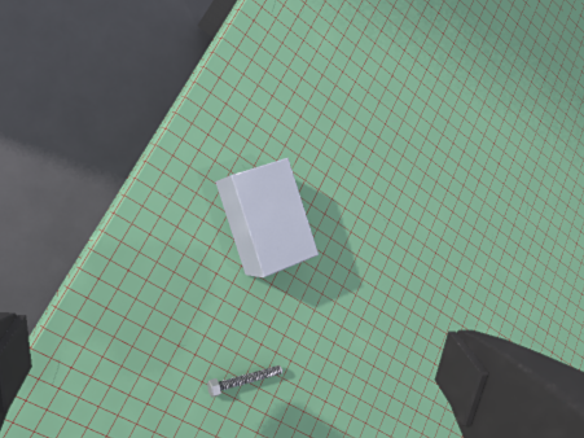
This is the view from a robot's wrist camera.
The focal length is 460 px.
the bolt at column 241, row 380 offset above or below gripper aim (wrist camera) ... Down by 2.3 in.
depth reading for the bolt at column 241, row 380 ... 7.4 in.
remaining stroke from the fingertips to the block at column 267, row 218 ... 2.8 in.
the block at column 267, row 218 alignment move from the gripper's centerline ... Right by 0.6 in and up by 0.3 in.
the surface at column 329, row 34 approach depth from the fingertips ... 5.5 in.
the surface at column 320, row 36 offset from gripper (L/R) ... Right by 1.8 in.
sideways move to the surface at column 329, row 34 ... Right by 1.9 in.
